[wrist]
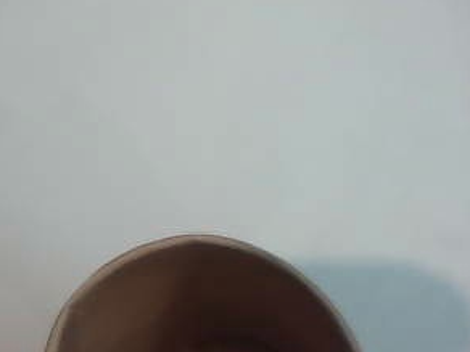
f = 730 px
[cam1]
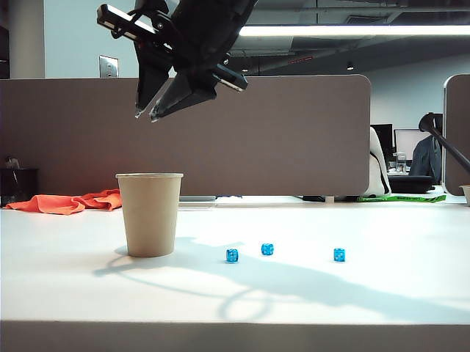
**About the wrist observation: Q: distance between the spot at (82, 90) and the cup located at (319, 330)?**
around 164 millimetres

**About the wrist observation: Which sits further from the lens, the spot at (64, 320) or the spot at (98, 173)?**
the spot at (98, 173)

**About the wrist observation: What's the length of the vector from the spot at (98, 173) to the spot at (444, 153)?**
around 132 millimetres

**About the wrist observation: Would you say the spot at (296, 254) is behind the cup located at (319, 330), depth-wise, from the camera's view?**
yes

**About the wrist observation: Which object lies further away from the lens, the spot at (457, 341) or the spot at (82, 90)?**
the spot at (82, 90)

